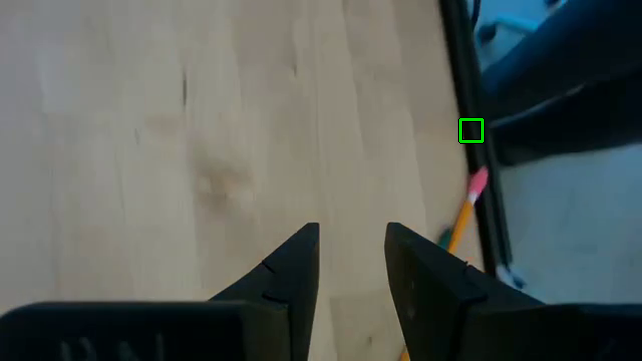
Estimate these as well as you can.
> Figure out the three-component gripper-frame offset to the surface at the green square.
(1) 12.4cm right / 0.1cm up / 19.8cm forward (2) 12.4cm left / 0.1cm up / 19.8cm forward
(1)
